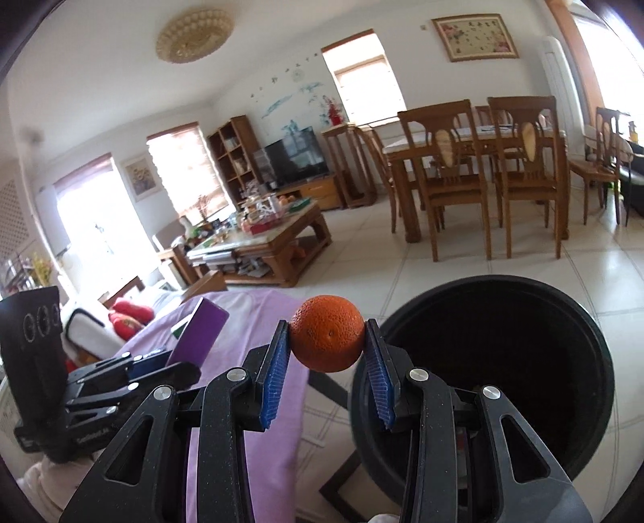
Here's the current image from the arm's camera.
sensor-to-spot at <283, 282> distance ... 201 cm
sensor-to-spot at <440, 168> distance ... 132 cm
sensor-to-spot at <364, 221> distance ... 274 cm
